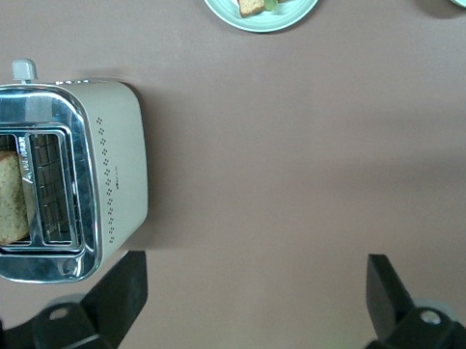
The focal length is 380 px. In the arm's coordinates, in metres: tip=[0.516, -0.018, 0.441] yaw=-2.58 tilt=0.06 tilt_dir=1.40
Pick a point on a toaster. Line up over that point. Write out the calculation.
Toaster: pixel (72, 131)
Spot straight below the gripper: (284, 136)
Gap right in the image ≈ -0.243 m
Gap up in the image ≈ 0.033 m
Image right, in the arm's axes = (cos(yaw), sin(yaw)) = (cos(-2.58), sin(-2.58)) = (-0.846, -0.533)
Image up, in the arm's axes = (-sin(yaw), cos(yaw)) = (0.533, -0.846)
Move = gap right × image right + gap up × image up = -0.243 × (-0.846, -0.533) + 0.033 × (0.533, -0.846) = (0.223, 0.102) m
Target = tip + move = (0.516, -0.018) + (0.223, 0.102) = (0.739, 0.084) m
Length of the move = √(0.223² + 0.102²) = 0.245 m
Already lined up (within 0.02 m)? 0.245 ≥ 0.02, so no
